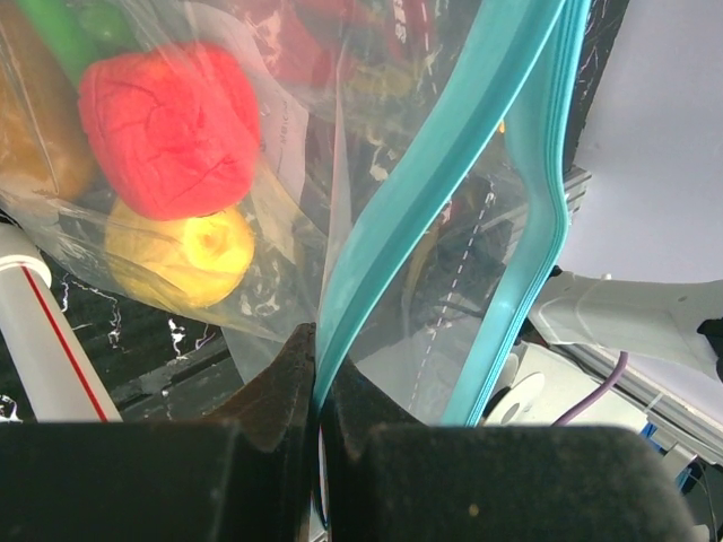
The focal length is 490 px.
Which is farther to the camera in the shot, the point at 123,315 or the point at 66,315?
the point at 123,315

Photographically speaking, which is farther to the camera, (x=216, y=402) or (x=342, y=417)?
(x=216, y=402)

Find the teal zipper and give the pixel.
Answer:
[441,169]

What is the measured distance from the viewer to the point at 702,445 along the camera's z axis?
800mm

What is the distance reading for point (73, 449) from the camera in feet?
0.099

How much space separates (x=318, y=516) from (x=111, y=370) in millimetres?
324

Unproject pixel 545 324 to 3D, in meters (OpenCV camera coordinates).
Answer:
(0.182, 0.054, 0.502)

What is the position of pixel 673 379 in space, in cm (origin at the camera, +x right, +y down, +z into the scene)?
(49.5, 17.4, 80.8)

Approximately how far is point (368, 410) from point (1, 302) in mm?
211

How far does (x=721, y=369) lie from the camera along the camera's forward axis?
1.092ft

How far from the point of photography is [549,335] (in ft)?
1.685

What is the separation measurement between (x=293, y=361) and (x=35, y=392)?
134mm

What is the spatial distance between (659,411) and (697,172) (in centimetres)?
39.7

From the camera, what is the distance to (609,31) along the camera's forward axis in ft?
1.957

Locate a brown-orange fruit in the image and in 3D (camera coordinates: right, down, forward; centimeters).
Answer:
(0, 102), at (-15.8, -7.4, 20.0)

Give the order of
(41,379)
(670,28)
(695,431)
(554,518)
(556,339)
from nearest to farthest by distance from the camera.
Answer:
1. (554,518)
2. (41,379)
3. (556,339)
4. (670,28)
5. (695,431)

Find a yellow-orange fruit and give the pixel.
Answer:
[180,248]

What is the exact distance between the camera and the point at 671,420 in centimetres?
81.7

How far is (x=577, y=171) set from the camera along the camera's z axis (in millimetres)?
766

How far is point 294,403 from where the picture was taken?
3.37 inches
